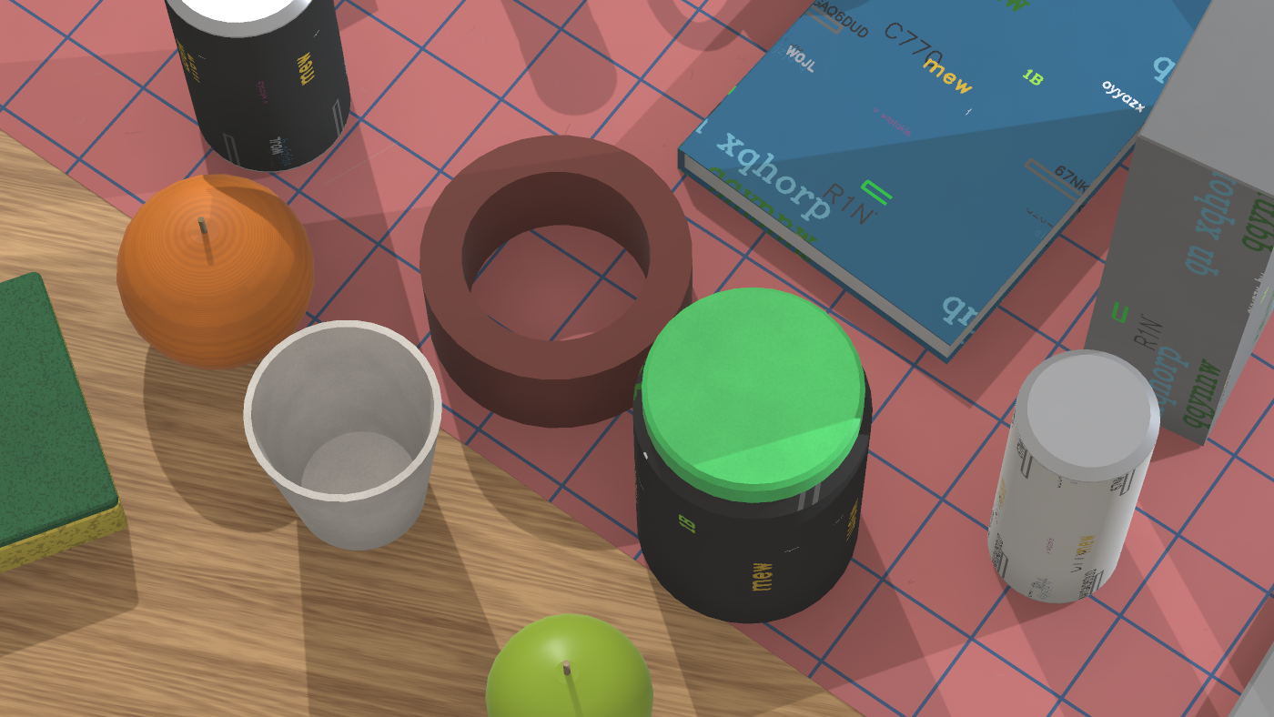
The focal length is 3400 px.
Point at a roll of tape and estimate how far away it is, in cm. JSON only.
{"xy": [528, 202], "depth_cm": 140.2}
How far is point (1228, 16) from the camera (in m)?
1.216
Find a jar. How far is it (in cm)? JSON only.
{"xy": [750, 454], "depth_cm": 123.3}
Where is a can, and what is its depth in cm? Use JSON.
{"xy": [1071, 474], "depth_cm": 123.4}
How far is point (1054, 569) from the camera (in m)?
1.315
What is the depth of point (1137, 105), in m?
1.425
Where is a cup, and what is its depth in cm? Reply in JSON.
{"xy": [347, 429], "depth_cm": 138.2}
